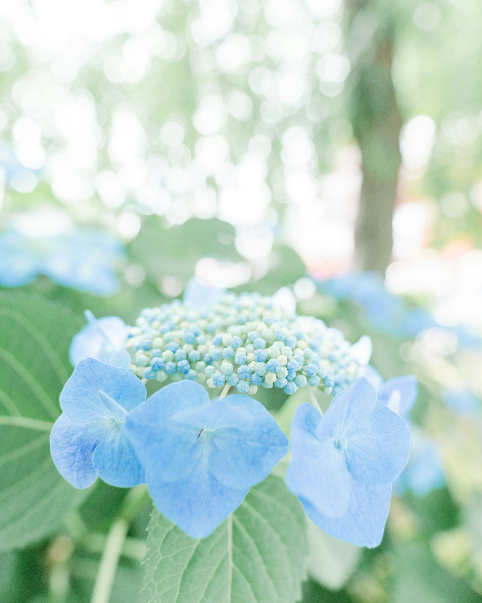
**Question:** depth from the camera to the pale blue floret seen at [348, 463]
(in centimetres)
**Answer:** Approx. 14.5 cm

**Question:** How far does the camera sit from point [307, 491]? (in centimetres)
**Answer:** Approx. 12.7 cm

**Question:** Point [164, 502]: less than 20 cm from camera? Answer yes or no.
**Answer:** Yes

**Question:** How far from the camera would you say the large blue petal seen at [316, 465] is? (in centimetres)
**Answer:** Approx. 13.4 cm

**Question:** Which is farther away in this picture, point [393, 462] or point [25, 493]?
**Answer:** Point [25, 493]

